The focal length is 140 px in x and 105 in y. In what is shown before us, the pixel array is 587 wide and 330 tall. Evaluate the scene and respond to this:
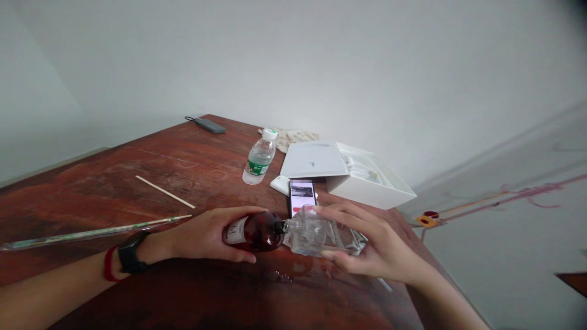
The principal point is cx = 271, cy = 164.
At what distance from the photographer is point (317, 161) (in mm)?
504

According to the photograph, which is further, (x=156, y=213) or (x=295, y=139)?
(x=295, y=139)

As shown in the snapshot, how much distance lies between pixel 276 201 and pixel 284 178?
10.1 cm

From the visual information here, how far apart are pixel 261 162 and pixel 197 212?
0.694ft

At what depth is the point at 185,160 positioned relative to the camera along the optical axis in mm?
461

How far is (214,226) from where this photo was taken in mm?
217

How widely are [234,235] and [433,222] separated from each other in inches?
58.49

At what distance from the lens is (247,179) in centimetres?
43.3

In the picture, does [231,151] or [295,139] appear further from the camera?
[295,139]

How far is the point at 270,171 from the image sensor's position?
0.528 m

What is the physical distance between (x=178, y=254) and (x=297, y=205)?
0.274 metres

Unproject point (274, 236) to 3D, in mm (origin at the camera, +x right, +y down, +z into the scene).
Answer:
(5, 149, 222)

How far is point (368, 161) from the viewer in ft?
2.210

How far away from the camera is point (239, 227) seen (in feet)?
0.717

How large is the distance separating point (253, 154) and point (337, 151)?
1.147 ft

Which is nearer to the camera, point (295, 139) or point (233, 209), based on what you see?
point (233, 209)

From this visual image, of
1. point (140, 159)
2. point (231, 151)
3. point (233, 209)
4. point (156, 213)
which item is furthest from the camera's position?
point (231, 151)

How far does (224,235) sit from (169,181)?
0.855ft

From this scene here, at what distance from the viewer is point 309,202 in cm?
39.7

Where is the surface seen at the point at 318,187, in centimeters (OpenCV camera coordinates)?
(17.1, 10.8, 51.2)

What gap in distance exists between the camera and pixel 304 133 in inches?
33.46

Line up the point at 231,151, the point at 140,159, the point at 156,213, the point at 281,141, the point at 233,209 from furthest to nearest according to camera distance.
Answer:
1. the point at 281,141
2. the point at 231,151
3. the point at 140,159
4. the point at 156,213
5. the point at 233,209

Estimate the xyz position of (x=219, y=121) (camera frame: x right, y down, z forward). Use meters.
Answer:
(-0.287, -0.314, 0.794)
